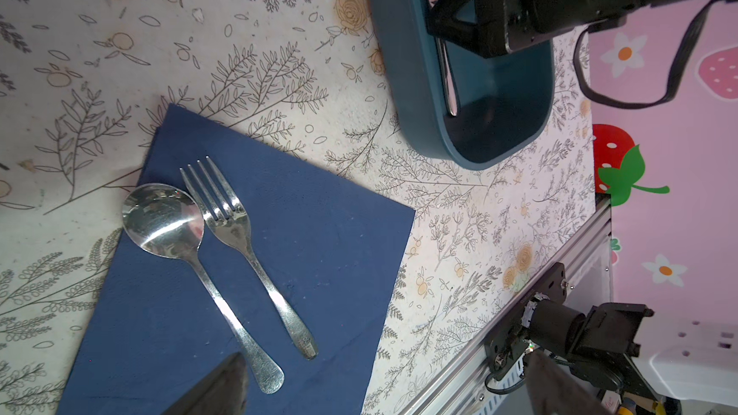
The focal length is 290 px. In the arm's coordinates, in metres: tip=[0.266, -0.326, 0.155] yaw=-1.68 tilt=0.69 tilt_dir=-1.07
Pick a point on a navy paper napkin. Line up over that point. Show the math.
Navy paper napkin: at (331, 233)
Spot straight below the gripper: (276, 263)
Error right in the image ≈ 0.044 m
Error up in the image ≈ 0.016 m
Image right, in the arm's axes = (cos(yaw), sin(yaw)) = (cos(-1.68), sin(-1.68)) = (-0.109, -0.994)
Image up, in the arm's axes = (-sin(yaw), cos(yaw)) = (0.994, -0.109)
Move = error right × image right + error up × image up = 0.044 × (-0.109, -0.994) + 0.016 × (0.994, -0.109) = (0.011, -0.045) m
Goal = tip + move = (0.266, -0.326) + (0.011, -0.045) = (0.277, -0.371) m
Distance to move = √(0.011² + (-0.045)²) = 0.046 m
Lined up to begin with (within 0.02 m)? 0.046 ≥ 0.02, so no
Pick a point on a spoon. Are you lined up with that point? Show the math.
Spoon: at (164, 224)
Spot straight below the gripper: (276, 263)
Error right in the image ≈ -0.063 m
Error up in the image ≈ 0.034 m
Image right, in the arm's axes = (cos(yaw), sin(yaw)) = (cos(-1.68), sin(-1.68)) = (-0.109, -0.994)
Image up, in the arm's axes = (-sin(yaw), cos(yaw)) = (0.994, -0.109)
Move = error right × image right + error up × image up = -0.063 × (-0.109, -0.994) + 0.034 × (0.994, -0.109) = (0.041, 0.059) m
Goal = tip + move = (0.266, -0.326) + (0.041, 0.059) = (0.307, -0.267) m
Distance to move = √(0.041² + 0.059²) = 0.072 m
Lined up (within 0.02 m)? 0.072 ≥ 0.02, so no
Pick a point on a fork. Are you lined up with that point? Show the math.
Fork: at (229, 224)
Spot straight below the gripper: (276, 263)
Error right in the image ≈ -0.029 m
Error up in the image ≈ 0.030 m
Image right, in the arm's axes = (cos(yaw), sin(yaw)) = (cos(-1.68), sin(-1.68)) = (-0.109, -0.994)
Image up, in the arm's axes = (-sin(yaw), cos(yaw)) = (0.994, -0.109)
Move = error right × image right + error up × image up = -0.029 × (-0.109, -0.994) + 0.030 × (0.994, -0.109) = (0.033, 0.026) m
Goal = tip + move = (0.266, -0.326) + (0.033, 0.026) = (0.299, -0.300) m
Distance to move = √(0.033² + 0.026²) = 0.042 m
Lined up (within 0.02 m)? 0.042 ≥ 0.02, so no
